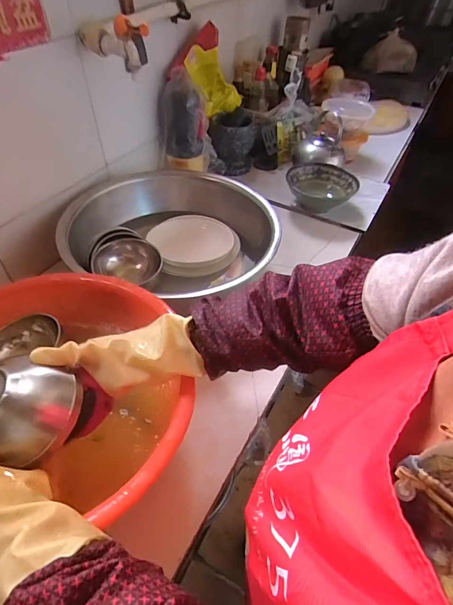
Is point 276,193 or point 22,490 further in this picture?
point 276,193

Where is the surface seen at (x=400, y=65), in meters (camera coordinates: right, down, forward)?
(0.687, -0.927, 1.457)

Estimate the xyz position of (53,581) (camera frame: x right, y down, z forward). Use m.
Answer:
(-0.124, 0.201, 0.245)

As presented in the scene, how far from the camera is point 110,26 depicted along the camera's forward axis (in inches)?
26.95

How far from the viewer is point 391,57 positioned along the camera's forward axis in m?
1.381

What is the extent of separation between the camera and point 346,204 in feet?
3.233

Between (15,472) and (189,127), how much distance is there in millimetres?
840

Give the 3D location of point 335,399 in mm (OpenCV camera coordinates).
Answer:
(94, 84, 300)

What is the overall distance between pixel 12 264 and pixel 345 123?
0.961 m

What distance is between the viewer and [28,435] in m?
0.391

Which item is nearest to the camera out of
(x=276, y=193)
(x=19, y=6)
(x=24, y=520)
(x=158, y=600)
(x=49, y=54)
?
(x=158, y=600)

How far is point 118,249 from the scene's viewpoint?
2.376 feet

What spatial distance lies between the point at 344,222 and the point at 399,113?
2.305 feet

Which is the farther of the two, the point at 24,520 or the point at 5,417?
the point at 5,417

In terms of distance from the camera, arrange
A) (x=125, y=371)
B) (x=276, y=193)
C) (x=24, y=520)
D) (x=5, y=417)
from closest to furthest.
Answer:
(x=24, y=520), (x=5, y=417), (x=125, y=371), (x=276, y=193)

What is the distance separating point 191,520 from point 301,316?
0.339m

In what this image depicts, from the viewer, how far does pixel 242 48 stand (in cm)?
112.6

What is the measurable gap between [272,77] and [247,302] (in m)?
0.932

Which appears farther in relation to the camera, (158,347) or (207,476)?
(207,476)

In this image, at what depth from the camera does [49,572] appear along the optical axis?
0.256m

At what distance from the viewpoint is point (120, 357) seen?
456 millimetres

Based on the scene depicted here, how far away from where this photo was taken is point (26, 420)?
395 millimetres

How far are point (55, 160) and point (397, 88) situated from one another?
1268mm
